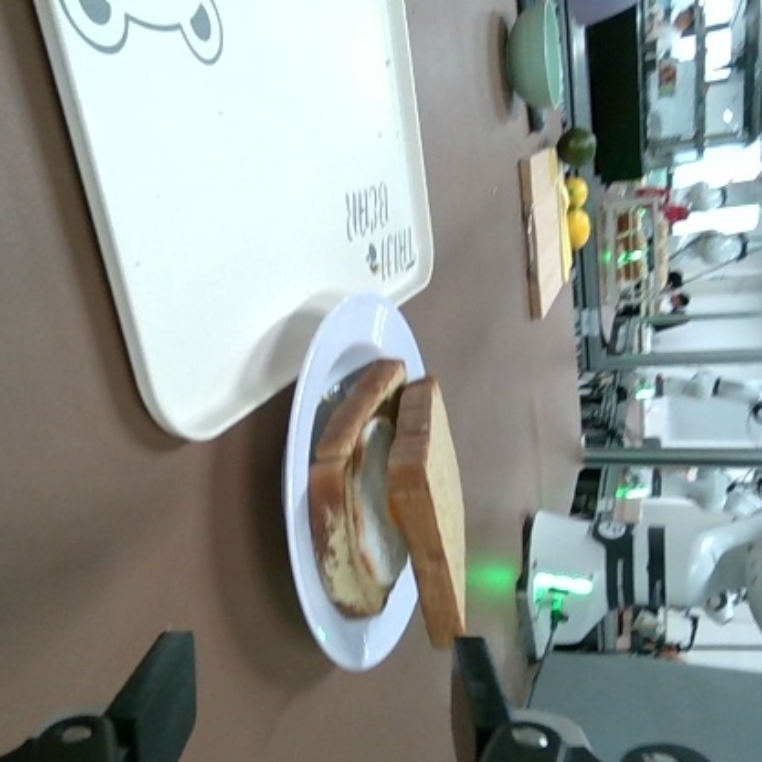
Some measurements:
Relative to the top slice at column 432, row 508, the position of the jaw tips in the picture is lower.
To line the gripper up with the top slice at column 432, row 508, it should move 4.2 cm to the right and 0.4 cm up.
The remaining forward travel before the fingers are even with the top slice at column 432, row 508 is 19.5 cm.
